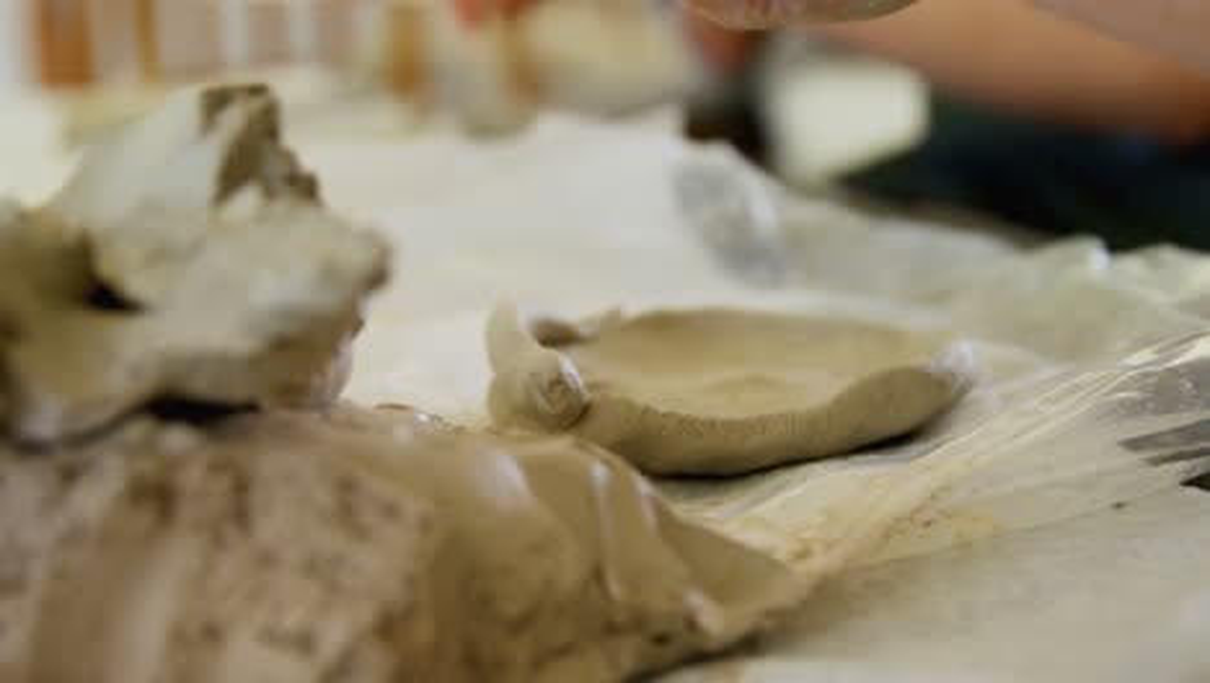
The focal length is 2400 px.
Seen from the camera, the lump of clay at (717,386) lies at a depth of 64.1 centimeters.
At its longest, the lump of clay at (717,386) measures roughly 12.0 centimeters.
